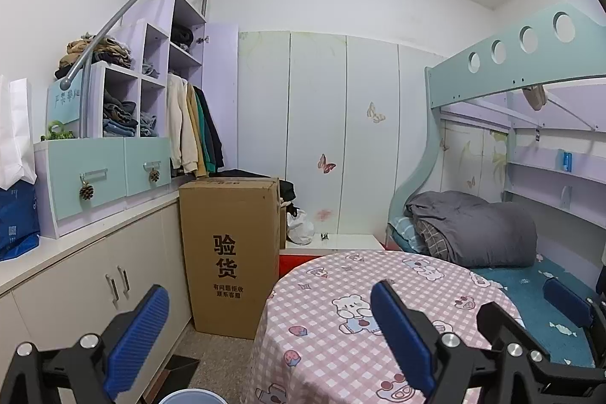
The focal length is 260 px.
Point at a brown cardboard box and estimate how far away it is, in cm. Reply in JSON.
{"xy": [229, 218], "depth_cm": 115.4}
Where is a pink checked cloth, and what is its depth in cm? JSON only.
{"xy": [326, 382], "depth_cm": 28.6}
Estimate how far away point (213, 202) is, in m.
1.141
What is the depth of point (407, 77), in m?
1.513
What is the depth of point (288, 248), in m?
1.595
